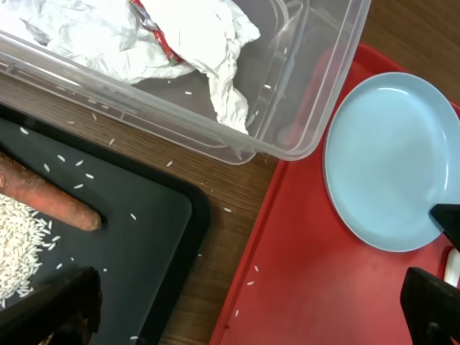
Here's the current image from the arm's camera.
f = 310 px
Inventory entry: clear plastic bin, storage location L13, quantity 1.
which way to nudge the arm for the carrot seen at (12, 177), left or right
left
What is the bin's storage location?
Location L13.
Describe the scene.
A wooden surface holds a black tray with a carrot and a pile of white rice-like grains, and a red tray with a light blue plate. A clear plastic bin at the top contains crumpled white material and something red. Loose grains are scattered around, and dark gripper parts show at the edges.
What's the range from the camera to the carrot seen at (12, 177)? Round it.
about 21 centimetres
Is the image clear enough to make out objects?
Yes, the image is reasonably clear and evenly lit.
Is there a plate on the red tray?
Yes, a light blue plate is on the red tray.
